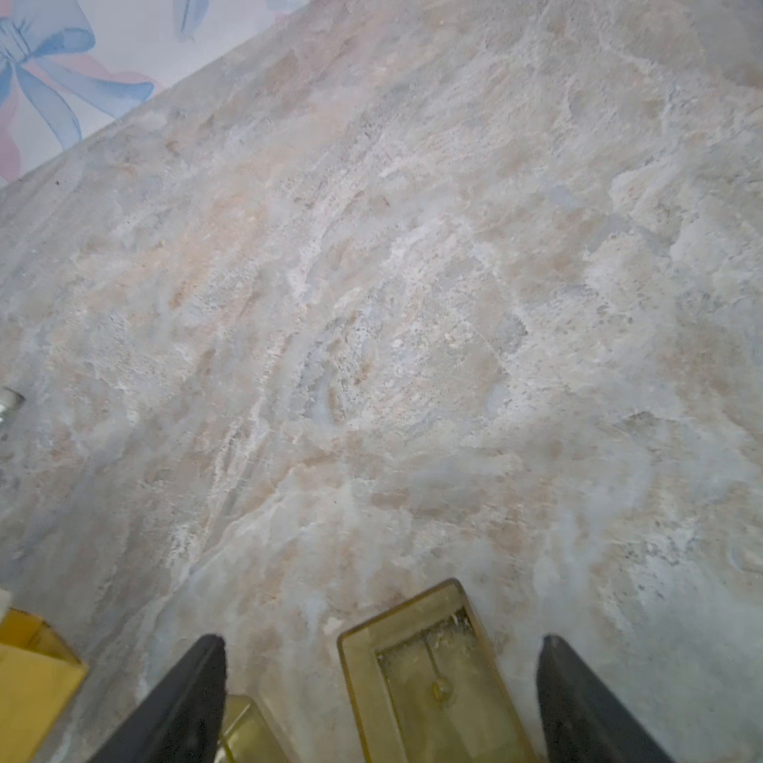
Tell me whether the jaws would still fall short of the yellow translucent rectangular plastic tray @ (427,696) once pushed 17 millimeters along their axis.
yes
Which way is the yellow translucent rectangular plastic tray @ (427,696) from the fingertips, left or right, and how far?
right: 1.3 centimeters
